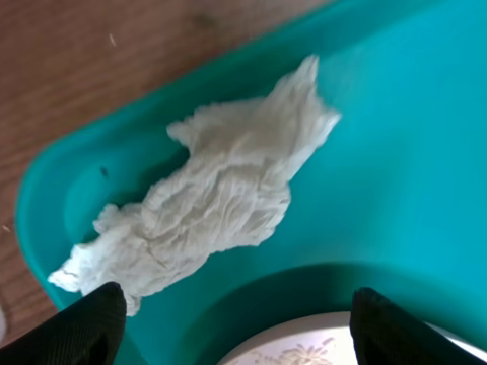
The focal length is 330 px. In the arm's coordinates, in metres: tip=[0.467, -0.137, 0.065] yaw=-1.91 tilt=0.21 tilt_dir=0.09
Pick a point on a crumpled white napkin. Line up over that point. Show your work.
Crumpled white napkin: pixel (217, 188)
Where the gripper would land: (247, 232)
Error right in the image ~ -0.012 m
Error up in the image ~ 0.020 m
Image right, in the arm's axes = (cos(yaw), sin(yaw)) = (cos(-1.91), sin(-1.91)) = (-0.333, -0.943)
Image up, in the arm's axes = (-sin(yaw), cos(yaw)) = (0.943, -0.333)
Move = error right * image right + error up * image up = -0.012 * (-0.333, -0.943) + 0.020 * (0.943, -0.333) = (0.023, 0.005) m
Target = tip + move = (0.467, -0.137) + (0.023, 0.005) = (0.490, -0.132) m
Distance to move = sqrt(0.023**2 + 0.005**2) = 0.024 m
Lined up already (within 0.02 m)? 0.024 >= 0.02, so no
